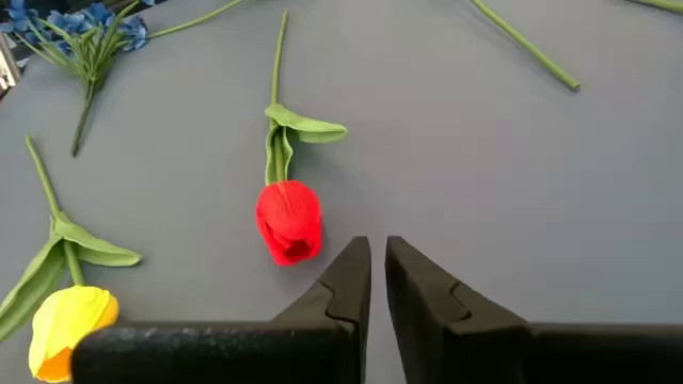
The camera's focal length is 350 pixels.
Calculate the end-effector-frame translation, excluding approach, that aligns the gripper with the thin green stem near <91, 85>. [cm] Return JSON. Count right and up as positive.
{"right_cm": -30.6, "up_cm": 3.3}

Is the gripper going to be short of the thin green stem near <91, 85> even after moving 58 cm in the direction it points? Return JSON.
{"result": false}

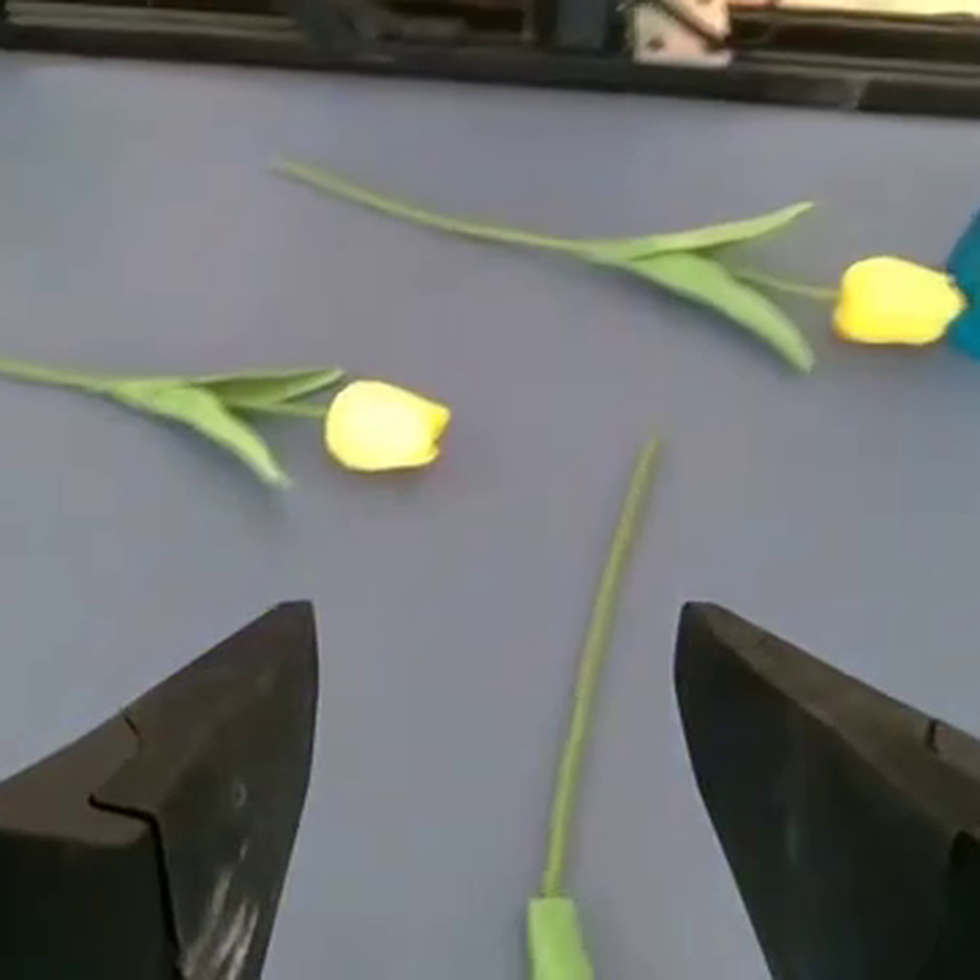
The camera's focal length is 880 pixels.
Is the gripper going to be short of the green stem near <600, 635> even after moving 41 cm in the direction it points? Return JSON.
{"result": false}

